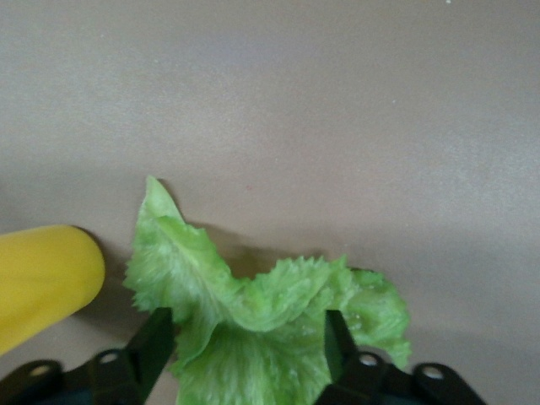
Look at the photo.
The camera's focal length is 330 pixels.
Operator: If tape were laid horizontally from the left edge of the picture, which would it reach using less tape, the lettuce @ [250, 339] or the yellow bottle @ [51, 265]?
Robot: the yellow bottle
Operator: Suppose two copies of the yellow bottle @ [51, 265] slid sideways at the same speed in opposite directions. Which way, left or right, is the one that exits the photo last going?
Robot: right
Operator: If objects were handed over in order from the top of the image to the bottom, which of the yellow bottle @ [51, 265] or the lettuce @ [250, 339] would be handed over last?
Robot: the lettuce
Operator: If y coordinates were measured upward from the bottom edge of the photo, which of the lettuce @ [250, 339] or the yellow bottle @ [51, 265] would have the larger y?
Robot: the yellow bottle
